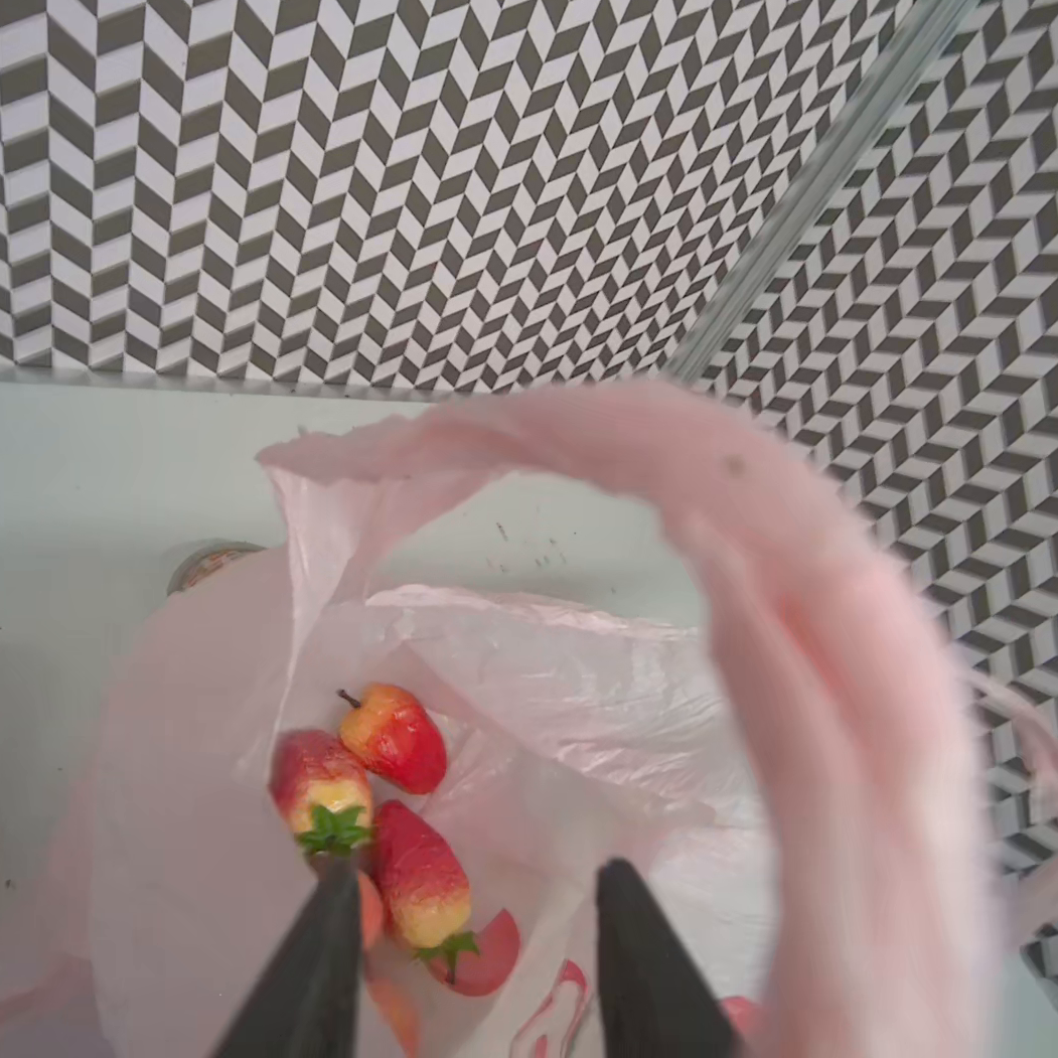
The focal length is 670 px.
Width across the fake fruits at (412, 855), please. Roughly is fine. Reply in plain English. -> The fake fruits at (412, 855): about 42 mm.
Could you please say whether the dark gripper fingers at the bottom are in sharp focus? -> No, the dark gripper fingers look blurry.
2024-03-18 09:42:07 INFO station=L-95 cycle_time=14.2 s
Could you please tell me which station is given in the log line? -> The station given in the log line is L-95.
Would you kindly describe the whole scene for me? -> A thin, pale pink plastic bag lies open on a light surface, with several red and yellow toy-like fruits inside it. Behind it are panels covered in a grey and white zigzag pattern, and two dark gripper fingers reach in from the bottom edge.
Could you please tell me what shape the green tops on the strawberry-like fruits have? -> The green tops are star-shaped, with pointed leaf-like tips.
